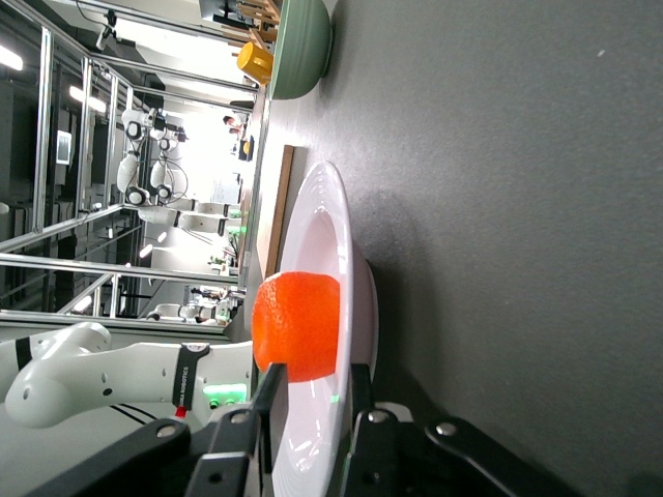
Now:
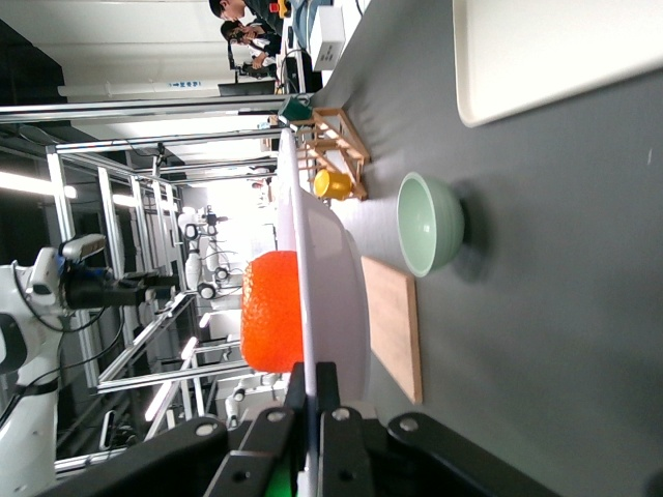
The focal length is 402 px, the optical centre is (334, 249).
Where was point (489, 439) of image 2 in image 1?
hidden
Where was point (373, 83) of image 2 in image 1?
out of view
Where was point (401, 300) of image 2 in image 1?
[278, 174]
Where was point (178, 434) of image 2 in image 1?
on the gripper
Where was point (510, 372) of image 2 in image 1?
hidden
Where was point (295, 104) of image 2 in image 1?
out of view
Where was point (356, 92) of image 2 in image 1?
out of view
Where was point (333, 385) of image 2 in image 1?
on the gripper
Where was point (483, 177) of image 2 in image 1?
out of view
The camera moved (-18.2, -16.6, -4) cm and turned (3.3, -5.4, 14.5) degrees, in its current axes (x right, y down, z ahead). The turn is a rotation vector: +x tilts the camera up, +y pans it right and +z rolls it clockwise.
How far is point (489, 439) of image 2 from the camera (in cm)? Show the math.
Same point in image 1: hidden, so can't triangulate
Depth ≈ 50.6 cm
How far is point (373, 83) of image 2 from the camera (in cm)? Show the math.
Same point in image 1: out of view, so can't triangulate
Depth ≈ 80.5 cm
